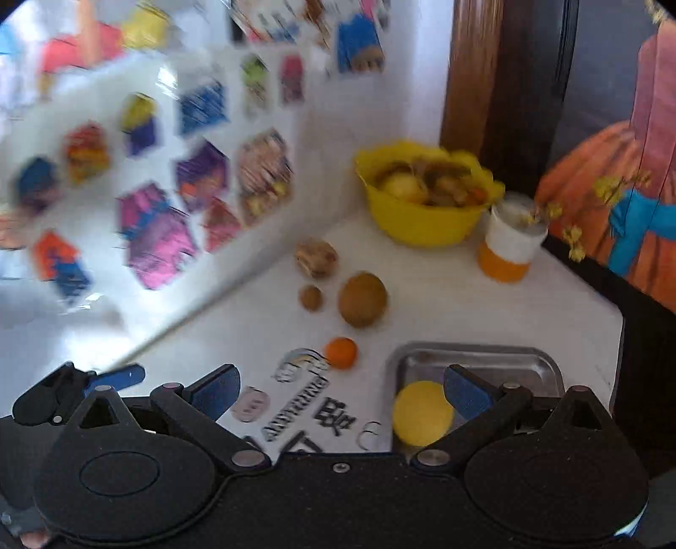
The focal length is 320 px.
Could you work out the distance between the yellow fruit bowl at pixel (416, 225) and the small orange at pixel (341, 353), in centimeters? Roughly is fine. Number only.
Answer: 20
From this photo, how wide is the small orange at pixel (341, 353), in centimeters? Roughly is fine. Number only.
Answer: 4
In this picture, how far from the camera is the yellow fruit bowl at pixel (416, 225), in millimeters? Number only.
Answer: 403
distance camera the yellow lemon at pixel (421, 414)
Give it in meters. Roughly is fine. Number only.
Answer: 0.25
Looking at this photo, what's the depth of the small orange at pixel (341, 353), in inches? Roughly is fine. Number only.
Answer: 12
